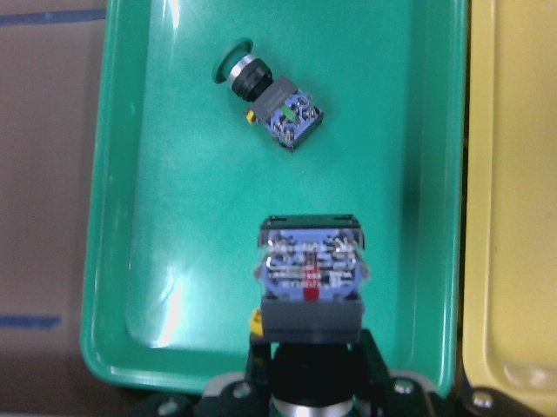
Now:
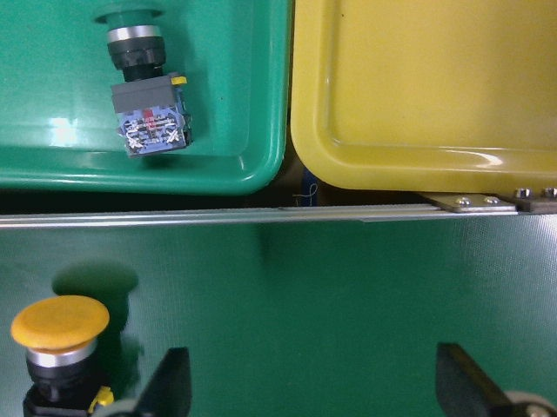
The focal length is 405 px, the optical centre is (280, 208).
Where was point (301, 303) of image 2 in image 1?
out of view
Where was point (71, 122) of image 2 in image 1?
hidden
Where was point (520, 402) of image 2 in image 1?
on the gripper
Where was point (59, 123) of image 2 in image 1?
hidden
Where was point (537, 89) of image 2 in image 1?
out of view
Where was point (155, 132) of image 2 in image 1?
hidden
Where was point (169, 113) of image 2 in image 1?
hidden
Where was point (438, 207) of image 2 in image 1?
out of view
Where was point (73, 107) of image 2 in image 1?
hidden
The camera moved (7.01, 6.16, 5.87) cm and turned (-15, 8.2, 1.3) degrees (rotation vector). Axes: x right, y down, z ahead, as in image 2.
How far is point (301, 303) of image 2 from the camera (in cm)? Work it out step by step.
Match in image 1: out of view, so can't triangulate
Depth by eye: about 20.1 cm
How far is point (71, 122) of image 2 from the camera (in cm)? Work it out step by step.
Match in image 1: hidden, so can't triangulate
Depth by eye: about 24.2 cm
